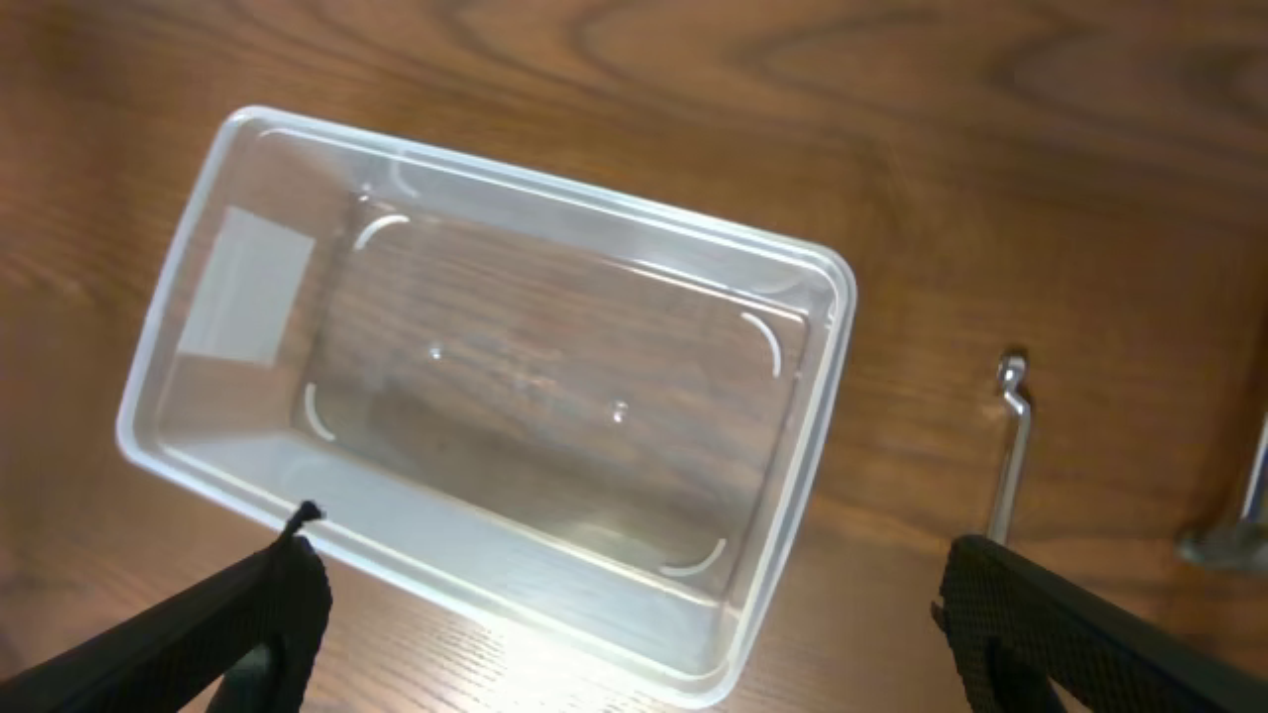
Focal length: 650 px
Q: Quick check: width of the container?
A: The width across the container works out to 7.5 in.
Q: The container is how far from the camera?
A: From the viewpoint of this photo, the container is 15.0 in away.
